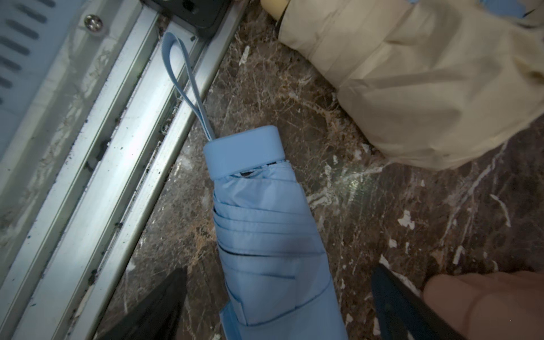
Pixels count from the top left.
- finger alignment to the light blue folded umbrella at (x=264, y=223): left 0.009 metres; up 0.006 metres
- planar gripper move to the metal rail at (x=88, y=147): left 0.131 metres; up 0.043 metres
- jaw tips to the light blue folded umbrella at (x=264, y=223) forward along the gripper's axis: 0.033 metres
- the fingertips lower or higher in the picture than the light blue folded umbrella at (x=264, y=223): lower
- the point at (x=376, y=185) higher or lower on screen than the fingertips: higher
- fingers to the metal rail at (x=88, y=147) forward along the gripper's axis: 0.061 metres
